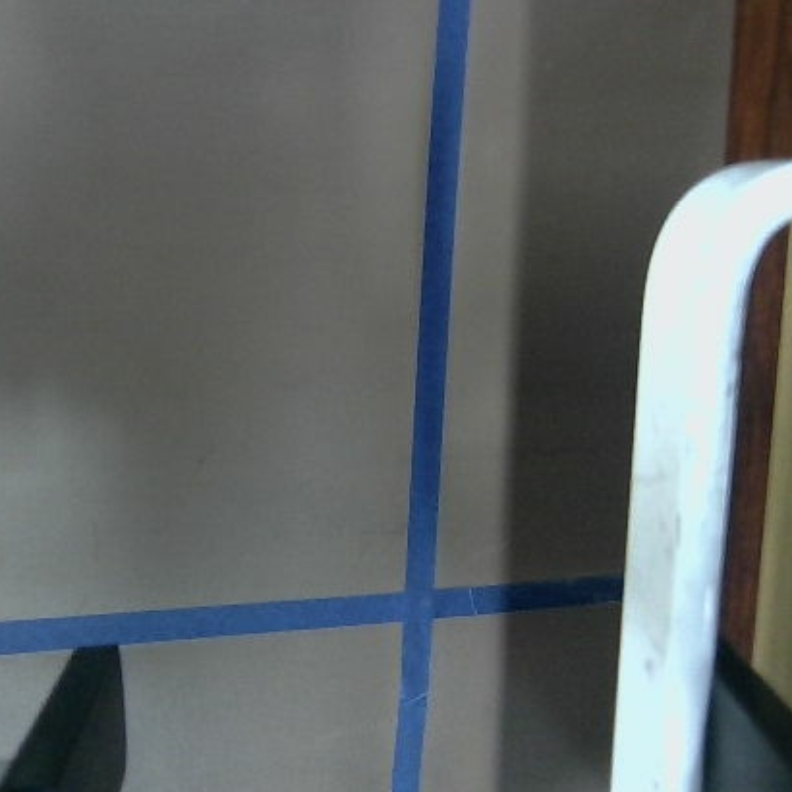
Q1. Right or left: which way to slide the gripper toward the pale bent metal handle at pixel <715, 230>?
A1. Looks like right.

